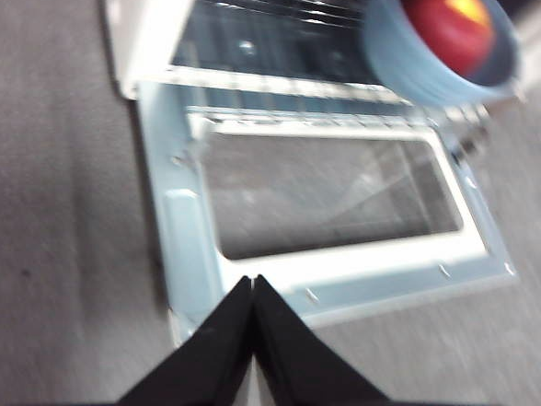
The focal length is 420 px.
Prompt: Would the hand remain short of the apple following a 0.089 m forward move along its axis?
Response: yes

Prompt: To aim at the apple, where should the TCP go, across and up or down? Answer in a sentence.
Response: For the TCP to aim directly at the apple, the required in-plane correction is 0.130 m right and 0.080 m up.

